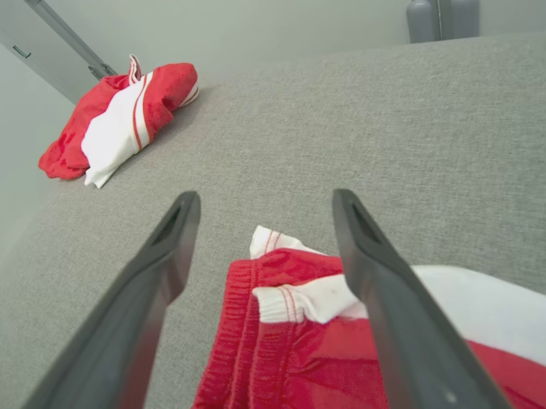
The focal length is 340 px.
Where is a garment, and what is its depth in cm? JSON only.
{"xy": [122, 129], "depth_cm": 38.2}
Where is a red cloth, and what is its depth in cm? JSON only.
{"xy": [290, 368], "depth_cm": 16.4}
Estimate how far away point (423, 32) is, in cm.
56.4
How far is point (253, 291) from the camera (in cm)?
17.1
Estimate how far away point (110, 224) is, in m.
0.35
